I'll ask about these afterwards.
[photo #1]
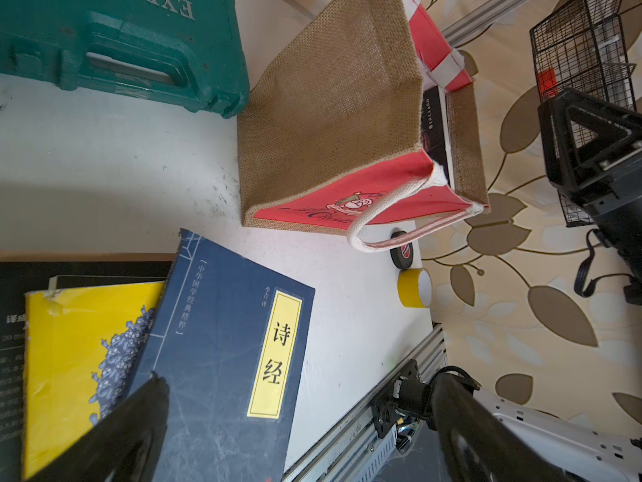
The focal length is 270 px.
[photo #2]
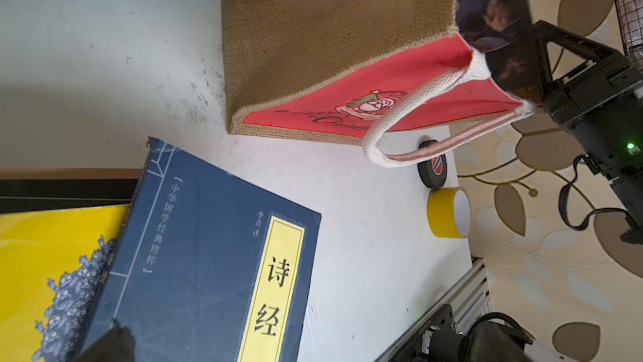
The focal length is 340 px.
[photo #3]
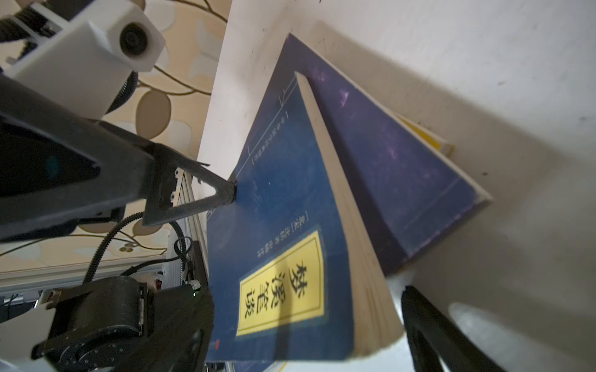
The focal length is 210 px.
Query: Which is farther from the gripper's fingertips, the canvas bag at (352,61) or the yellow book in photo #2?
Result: the canvas bag
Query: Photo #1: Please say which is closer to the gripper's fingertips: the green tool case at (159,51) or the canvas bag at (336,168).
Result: the canvas bag
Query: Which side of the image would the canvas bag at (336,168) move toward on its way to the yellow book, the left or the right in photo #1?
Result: left
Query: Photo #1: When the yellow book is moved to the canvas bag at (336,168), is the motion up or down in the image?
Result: up
